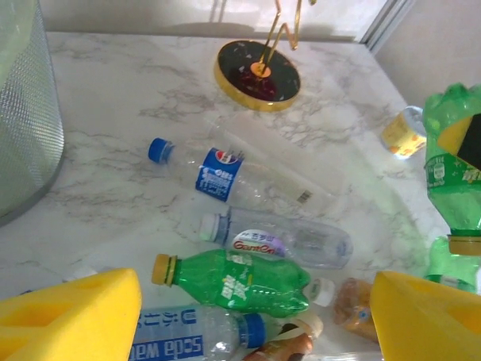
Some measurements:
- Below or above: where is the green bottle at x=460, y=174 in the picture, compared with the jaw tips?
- above
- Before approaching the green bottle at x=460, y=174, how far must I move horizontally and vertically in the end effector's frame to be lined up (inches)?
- 7.1 in right / 2.0 in down
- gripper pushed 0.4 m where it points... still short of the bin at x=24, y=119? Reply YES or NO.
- NO
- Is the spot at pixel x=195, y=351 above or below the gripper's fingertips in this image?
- below
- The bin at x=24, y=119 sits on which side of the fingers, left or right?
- left
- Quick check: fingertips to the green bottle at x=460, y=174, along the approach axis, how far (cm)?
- about 18.0 cm
